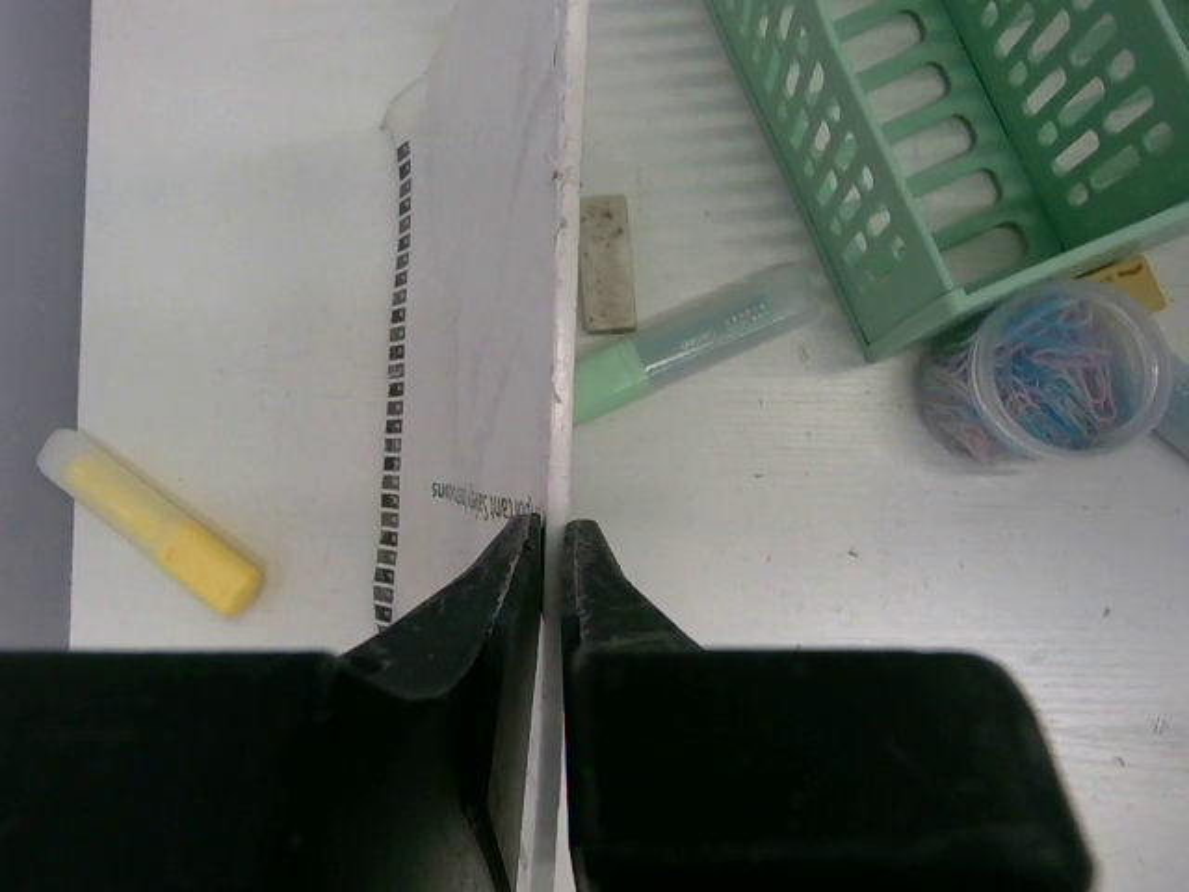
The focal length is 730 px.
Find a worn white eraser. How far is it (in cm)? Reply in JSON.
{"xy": [604, 261], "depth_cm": 29.1}
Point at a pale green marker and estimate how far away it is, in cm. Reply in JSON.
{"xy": [773, 301], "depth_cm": 28.1}
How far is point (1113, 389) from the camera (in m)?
0.235
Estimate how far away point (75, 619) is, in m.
0.327
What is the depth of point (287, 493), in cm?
31.6
